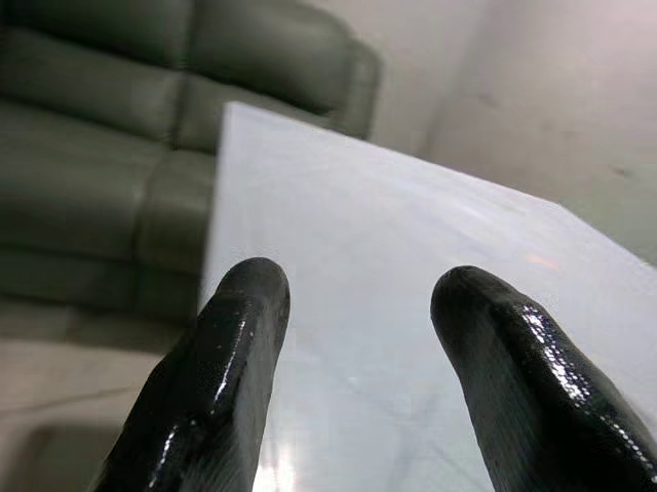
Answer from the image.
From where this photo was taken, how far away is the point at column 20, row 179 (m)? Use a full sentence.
The range from the camera to the point at column 20, row 179 is 0.834 m.
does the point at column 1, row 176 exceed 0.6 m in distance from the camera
yes
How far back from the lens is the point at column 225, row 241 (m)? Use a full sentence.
The point at column 225, row 241 sits 0.293 m from the camera.
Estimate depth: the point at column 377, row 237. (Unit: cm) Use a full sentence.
The camera sees the point at column 377, row 237 at a depth of 40.1 cm.
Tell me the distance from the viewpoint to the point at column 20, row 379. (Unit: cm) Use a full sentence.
The point at column 20, row 379 appears at a camera distance of 87.4 cm.
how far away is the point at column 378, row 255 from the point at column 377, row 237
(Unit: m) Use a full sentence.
The distance separating the point at column 377, row 237 and the point at column 378, row 255 is roughly 0.044 m.
